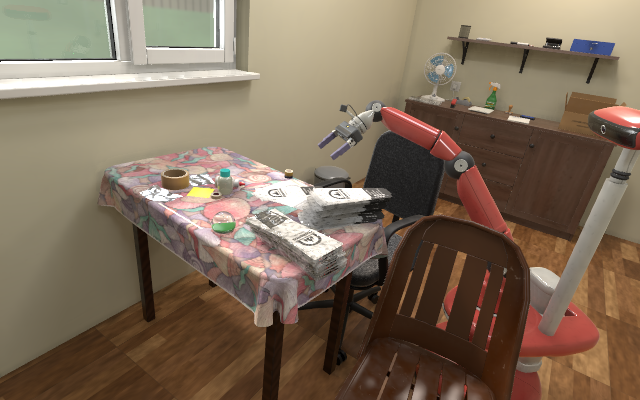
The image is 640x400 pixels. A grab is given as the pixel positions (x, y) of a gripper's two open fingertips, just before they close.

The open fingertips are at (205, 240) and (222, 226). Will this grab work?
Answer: No

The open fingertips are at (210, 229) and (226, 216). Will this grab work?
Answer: Yes

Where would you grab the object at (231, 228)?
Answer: [[209, 222], [237, 223]]

